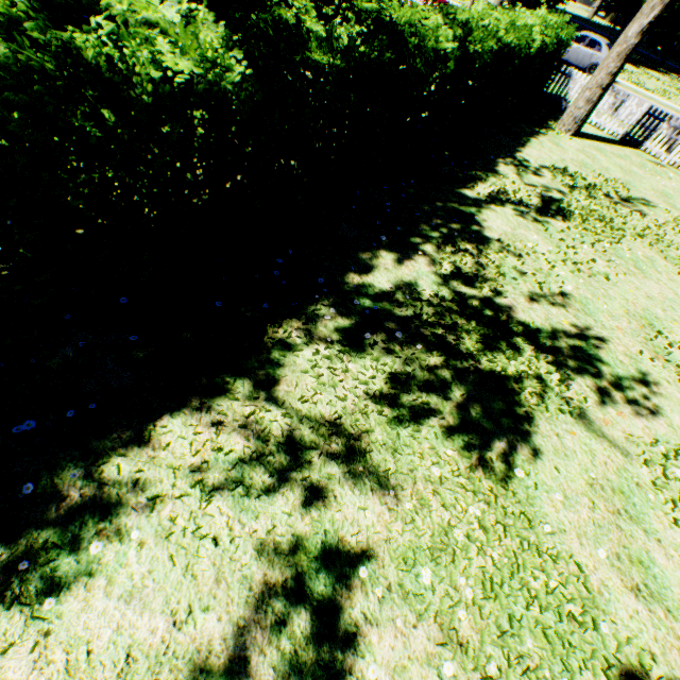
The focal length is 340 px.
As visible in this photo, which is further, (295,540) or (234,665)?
(295,540)

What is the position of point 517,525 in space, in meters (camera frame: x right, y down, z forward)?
(1.78, 1.85, 3.39)

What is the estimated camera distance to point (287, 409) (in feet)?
11.8

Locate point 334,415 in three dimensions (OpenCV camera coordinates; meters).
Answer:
(-0.06, 0.82, 3.69)

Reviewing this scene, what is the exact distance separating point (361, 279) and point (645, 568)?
181 inches

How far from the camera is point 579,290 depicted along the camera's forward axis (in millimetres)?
6375

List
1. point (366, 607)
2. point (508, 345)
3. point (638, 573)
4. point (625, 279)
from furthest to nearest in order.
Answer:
point (625, 279), point (508, 345), point (638, 573), point (366, 607)

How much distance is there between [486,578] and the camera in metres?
3.06

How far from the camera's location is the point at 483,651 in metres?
2.78

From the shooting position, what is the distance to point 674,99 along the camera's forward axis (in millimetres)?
24547

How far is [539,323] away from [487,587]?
398cm

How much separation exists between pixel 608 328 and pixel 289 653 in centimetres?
654

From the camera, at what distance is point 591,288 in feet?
21.4

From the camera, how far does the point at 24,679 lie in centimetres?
213

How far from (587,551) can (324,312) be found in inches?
152

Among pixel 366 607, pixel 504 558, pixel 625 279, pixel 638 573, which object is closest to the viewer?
pixel 366 607

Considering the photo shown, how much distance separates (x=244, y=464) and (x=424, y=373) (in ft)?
7.76

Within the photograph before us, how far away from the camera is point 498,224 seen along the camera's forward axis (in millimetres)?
7129

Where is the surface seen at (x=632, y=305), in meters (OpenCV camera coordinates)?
(5.61, -0.66, 6.52)

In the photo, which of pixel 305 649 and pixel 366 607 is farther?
pixel 366 607

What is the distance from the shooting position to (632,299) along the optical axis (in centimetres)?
666

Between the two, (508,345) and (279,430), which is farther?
(508,345)

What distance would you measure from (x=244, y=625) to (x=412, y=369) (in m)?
2.94
